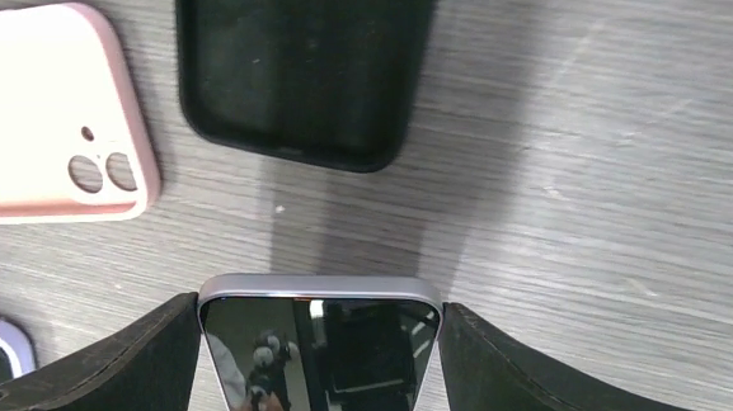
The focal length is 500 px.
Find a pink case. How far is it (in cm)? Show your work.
Location: (28, 91)
Edges: (34, 7), (40, 221)
Apparent size = √((40 − 34)² + (221 − 7)²) = 214 px
Real size ≈ 8.3 cm
Depth = focal length × real size ÷ apparent size = 500 × 8.3 ÷ 214 = 19.4 cm
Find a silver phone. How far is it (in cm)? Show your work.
Location: (322, 358)
Edges: (217, 373), (422, 377)
Apparent size = √((422 − 217)² + (377 − 373)²) = 205 px
Real size ≈ 6.8 cm
Depth = focal length × real size ÷ apparent size = 500 × 6.8 ÷ 205 = 16.6 cm
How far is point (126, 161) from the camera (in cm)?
19.1
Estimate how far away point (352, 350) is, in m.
0.154
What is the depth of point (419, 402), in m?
0.220
